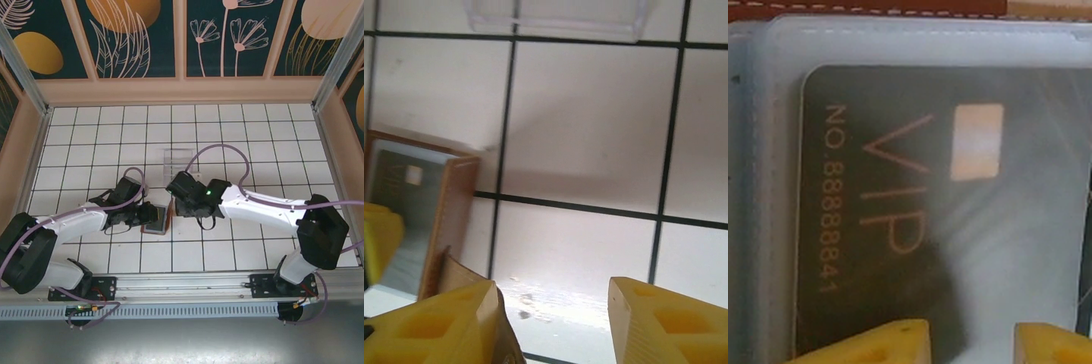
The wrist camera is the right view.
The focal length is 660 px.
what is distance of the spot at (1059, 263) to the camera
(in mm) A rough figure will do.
110 mm
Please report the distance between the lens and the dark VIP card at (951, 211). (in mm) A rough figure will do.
96 mm
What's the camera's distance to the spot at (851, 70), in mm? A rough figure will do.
82 mm
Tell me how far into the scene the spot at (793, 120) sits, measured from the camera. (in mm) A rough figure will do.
80 mm
